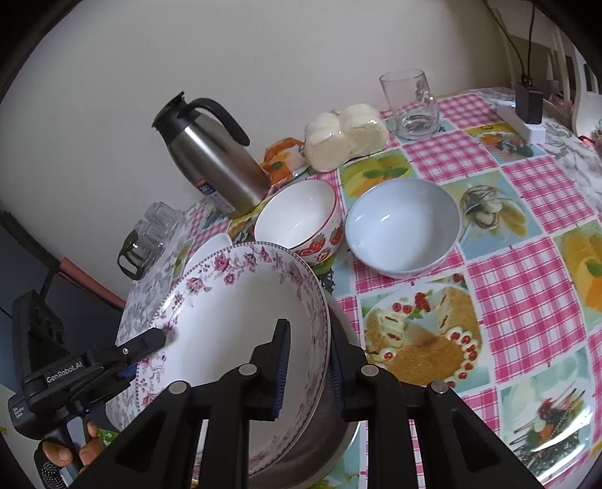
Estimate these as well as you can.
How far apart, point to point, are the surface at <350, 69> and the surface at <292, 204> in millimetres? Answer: ~372 mm.
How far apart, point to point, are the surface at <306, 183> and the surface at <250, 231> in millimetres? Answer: ~158 mm.
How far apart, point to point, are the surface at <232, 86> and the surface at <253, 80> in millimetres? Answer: ~52 mm.
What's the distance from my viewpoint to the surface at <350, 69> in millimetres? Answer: ~367 mm.
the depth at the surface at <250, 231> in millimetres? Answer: ~405 mm.
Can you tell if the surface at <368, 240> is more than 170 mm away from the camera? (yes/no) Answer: Yes.
